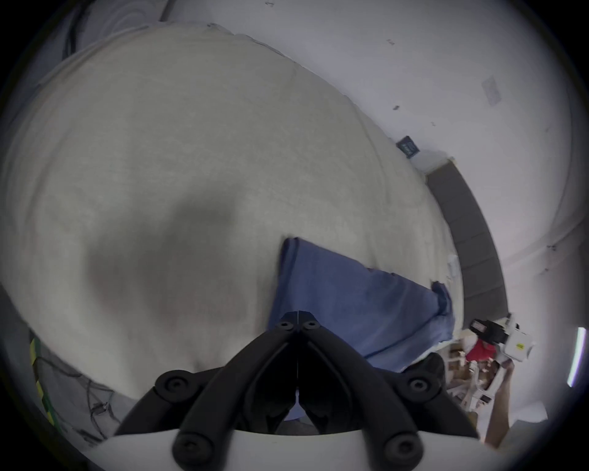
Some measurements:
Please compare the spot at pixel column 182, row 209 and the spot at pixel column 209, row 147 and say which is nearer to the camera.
The spot at pixel column 182, row 209

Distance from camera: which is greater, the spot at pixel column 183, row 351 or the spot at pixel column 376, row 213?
The spot at pixel column 376, row 213

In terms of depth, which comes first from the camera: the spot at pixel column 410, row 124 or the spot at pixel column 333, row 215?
The spot at pixel column 333, row 215

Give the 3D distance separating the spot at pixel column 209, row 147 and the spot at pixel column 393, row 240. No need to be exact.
Roughly 0.35 m

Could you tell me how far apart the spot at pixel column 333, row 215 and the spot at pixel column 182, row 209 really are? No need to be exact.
Roughly 0.17 m

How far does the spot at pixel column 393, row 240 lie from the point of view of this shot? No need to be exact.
Roughly 0.33 m

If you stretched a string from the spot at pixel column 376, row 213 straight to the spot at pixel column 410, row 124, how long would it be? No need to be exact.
Roughly 1.09 m

